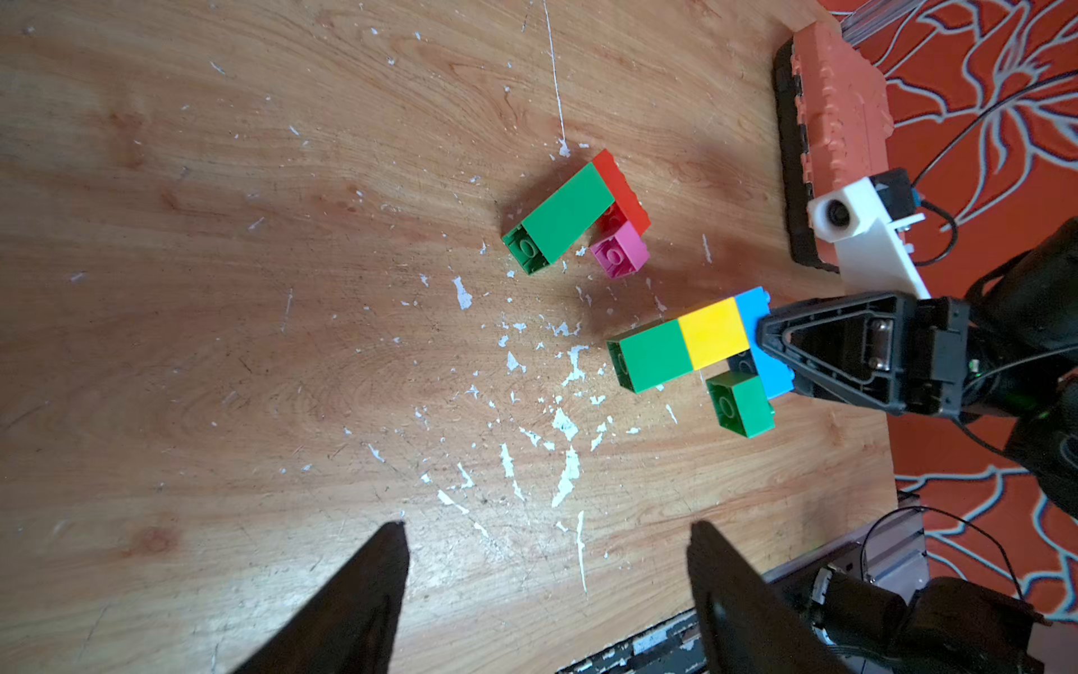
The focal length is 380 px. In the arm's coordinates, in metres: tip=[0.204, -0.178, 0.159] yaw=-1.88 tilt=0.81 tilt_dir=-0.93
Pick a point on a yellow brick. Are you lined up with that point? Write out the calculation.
Yellow brick: pixel (715, 333)
Where the gripper would land if lowered straight down: (416, 458)
Error right in the picture ≈ 0.153 m
Error up in the picture ≈ 0.068 m
Picture right, in the arm's axes = (cos(yaw), sin(yaw)) = (cos(-1.88), sin(-1.88)) = (-0.304, -0.953)
Picture up, in the arm's axes = (-sin(yaw), cos(yaw)) = (0.953, -0.304)
Move = error right × picture right + error up × picture up = 0.153 × (-0.304, -0.953) + 0.068 × (0.953, -0.304) = (0.018, -0.166) m
Target = tip + move = (0.204, -0.178) + (0.018, -0.166) = (0.222, -0.344) m
Distance to move = √(0.018² + (-0.166)²) = 0.167 m
Lined up (within 0.02 m)? 0.167 ≥ 0.02, so no
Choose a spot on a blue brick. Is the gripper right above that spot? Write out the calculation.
Blue brick: pixel (751, 304)
Where the gripper would land if lowered straight down: (416, 458)
Error right in the picture ≈ 0.176 m
Error up in the picture ≈ 0.084 m
Picture right, in the arm's axes = (cos(yaw), sin(yaw)) = (cos(-1.88), sin(-1.88)) = (-0.304, -0.953)
Picture up, in the arm's axes = (-sin(yaw), cos(yaw)) = (0.953, -0.304)
Move = error right × picture right + error up × picture up = 0.176 × (-0.304, -0.953) + 0.084 × (0.953, -0.304) = (0.027, -0.193) m
Target = tip + move = (0.204, -0.178) + (0.027, -0.193) = (0.231, -0.371) m
Distance to move = √(0.027² + (-0.193)²) = 0.195 m
Lined up (within 0.02 m)? 0.195 ≥ 0.02, so no
